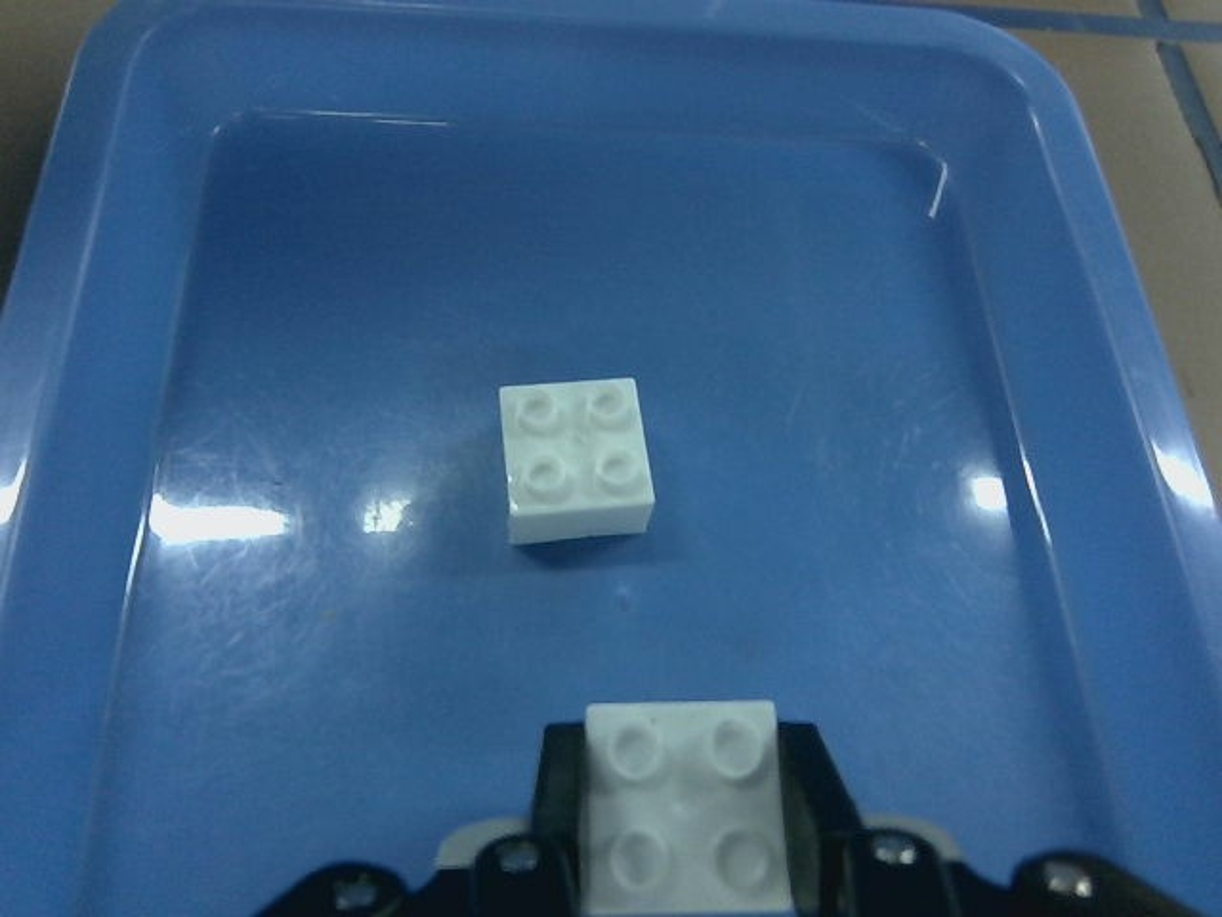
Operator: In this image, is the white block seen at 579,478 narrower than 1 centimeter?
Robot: no
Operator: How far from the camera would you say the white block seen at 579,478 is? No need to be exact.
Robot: ~20 centimeters
